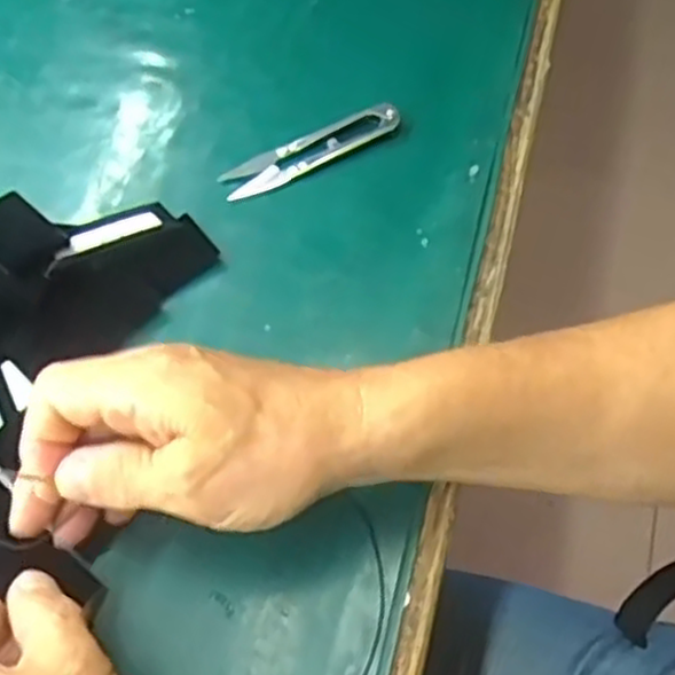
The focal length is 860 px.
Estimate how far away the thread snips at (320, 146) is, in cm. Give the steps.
Endpoints: (227, 196), (400, 120)
True size ~ 10.4 cm
Size in the image = sqrt((400 - 227)**2 + (196 - 120)**2) = 189 px
Depth = focal length * true size / size in the image = 860 * 10.4 / 189 = 47.3 cm
